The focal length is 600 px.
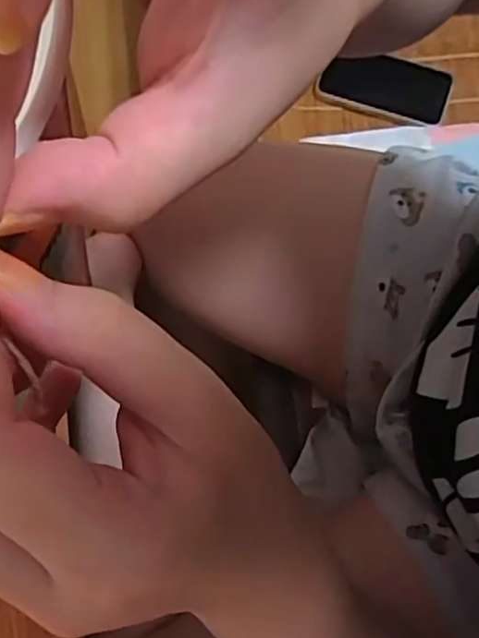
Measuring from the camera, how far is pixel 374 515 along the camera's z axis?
469 mm

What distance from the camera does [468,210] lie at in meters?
0.55

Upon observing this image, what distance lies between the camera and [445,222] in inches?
21.20

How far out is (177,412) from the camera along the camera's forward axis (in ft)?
0.47

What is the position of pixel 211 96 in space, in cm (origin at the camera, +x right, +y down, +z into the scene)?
(-0.7, -4.3, 14.2)

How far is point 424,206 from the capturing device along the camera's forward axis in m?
0.55

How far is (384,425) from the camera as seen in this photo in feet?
1.62

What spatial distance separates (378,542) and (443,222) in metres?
0.27

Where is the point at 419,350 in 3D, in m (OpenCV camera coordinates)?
(0.142, 0.033, 0.508)

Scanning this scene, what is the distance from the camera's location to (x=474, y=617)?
384 millimetres

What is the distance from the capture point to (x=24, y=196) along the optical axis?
0.13 m

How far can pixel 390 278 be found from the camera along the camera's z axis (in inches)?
20.88

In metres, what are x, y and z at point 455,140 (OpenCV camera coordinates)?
(0.208, -0.159, 0.684)
